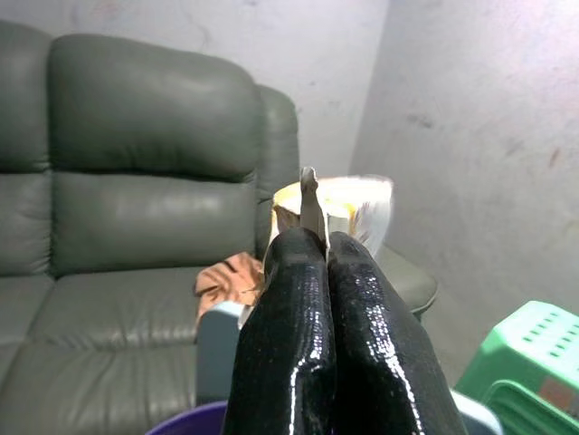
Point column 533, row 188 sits 89.0 centimeters from the camera.
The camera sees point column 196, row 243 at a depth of 94.7 centimeters.
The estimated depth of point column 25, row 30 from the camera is 86.8 centimeters.
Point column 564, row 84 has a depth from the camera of 84.2 centimeters.
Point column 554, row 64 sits 86.2 centimeters from the camera.
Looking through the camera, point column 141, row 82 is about 88.5 centimeters away.
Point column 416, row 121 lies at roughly 123.4 centimeters from the camera.
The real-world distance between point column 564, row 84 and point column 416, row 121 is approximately 44.4 centimeters.
